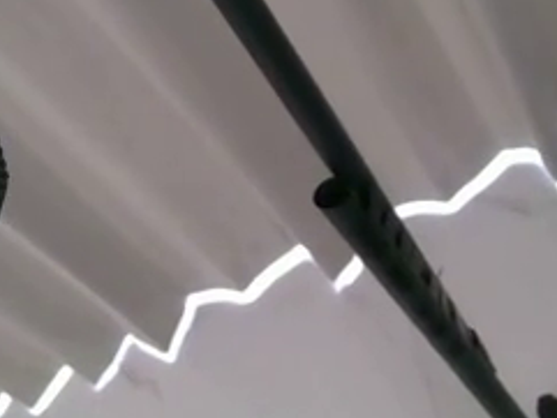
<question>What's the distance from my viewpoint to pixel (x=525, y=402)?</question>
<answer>Estimated at 1087 millimeters.</answer>
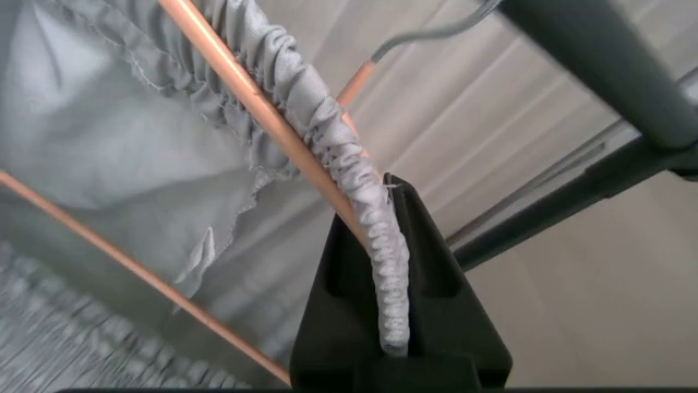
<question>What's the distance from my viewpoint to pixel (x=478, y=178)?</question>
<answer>Estimated at 1314 millimeters.</answer>
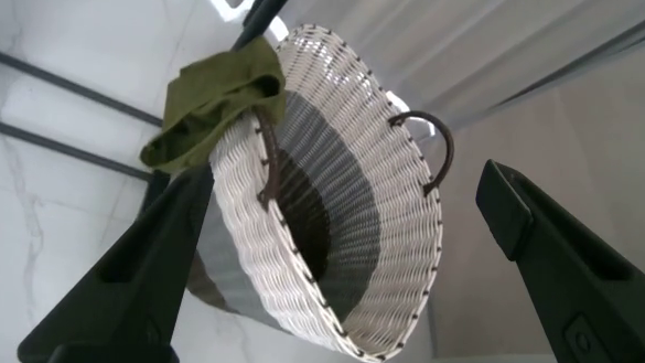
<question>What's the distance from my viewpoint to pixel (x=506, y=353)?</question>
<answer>Estimated at 998 millimeters.</answer>
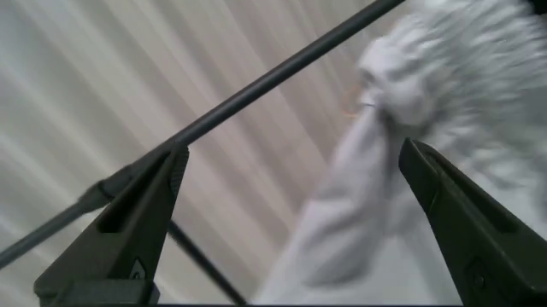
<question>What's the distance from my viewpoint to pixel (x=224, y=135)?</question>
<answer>Estimated at 1043 millimeters.</answer>
